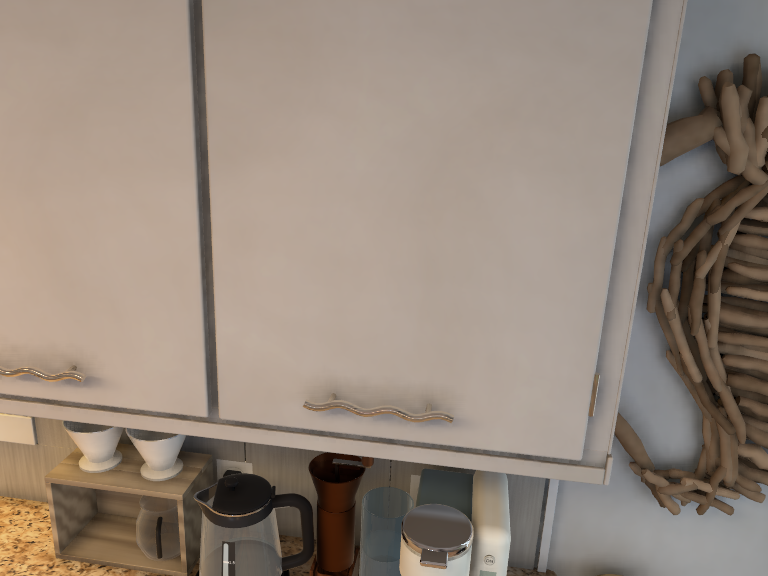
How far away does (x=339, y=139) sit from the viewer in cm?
79.1

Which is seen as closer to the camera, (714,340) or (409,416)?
(409,416)

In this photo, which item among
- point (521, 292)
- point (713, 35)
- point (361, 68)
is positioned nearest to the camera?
point (361, 68)

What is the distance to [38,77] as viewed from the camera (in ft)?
2.707

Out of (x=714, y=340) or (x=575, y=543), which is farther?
(x=575, y=543)

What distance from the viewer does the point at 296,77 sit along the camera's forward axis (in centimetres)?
77.7

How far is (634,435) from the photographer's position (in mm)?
1156

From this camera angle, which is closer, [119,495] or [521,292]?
[521,292]

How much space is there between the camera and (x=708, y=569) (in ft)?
4.165

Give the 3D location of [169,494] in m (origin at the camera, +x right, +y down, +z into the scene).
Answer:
(-0.400, 0.386, 1.206)

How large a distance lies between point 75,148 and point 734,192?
98.2 cm

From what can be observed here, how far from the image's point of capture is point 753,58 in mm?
958

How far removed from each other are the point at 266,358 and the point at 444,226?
31.0 cm

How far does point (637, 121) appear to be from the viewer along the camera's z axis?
75.2cm

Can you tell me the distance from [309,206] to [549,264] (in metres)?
0.310

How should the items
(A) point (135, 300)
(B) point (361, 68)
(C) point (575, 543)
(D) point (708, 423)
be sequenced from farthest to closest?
(C) point (575, 543) → (D) point (708, 423) → (A) point (135, 300) → (B) point (361, 68)

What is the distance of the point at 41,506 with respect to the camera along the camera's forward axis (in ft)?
4.748

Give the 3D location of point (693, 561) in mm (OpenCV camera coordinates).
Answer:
(608, 537, 1269)

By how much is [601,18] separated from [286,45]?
36.0cm

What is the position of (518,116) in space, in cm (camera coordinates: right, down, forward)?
(15.7, -20.0, 75.2)

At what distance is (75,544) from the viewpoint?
1.319 m

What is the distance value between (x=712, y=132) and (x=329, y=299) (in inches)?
25.10

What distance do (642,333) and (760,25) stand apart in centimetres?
52.0
